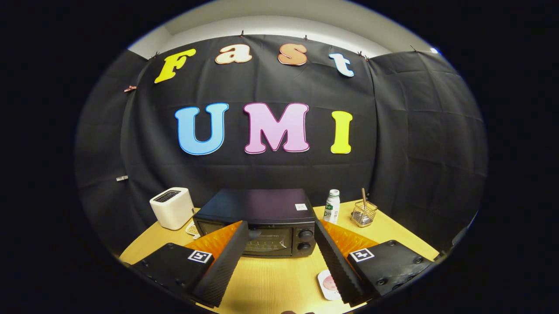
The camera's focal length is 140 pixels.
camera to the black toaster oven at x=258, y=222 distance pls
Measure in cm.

30.7 cm

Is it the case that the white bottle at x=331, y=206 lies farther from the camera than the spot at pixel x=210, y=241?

yes

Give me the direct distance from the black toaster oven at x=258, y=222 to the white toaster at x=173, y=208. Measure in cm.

40.3 cm

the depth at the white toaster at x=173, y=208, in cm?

42.1 cm

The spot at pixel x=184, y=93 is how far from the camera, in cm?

61.0 cm

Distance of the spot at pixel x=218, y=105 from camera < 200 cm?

yes

